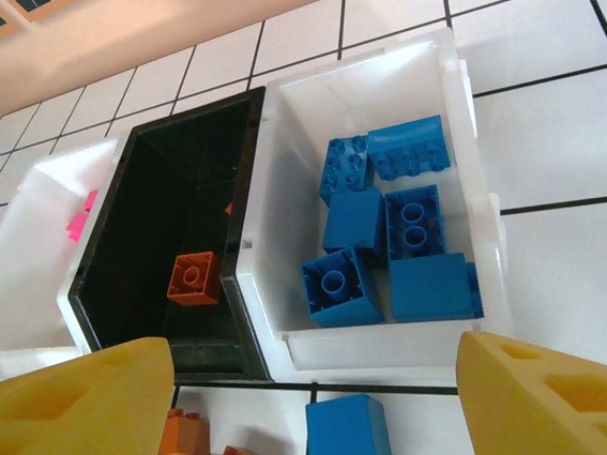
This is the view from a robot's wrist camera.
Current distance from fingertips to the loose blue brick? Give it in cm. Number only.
12.6
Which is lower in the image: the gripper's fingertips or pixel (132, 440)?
pixel (132, 440)
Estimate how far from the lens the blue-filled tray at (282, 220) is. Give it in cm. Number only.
24.4
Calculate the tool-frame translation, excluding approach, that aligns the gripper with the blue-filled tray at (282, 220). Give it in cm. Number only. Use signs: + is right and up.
[-1.4, -4.6]
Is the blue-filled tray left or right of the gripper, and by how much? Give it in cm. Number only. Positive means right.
-1.4
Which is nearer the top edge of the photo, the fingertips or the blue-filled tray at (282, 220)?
the blue-filled tray at (282, 220)
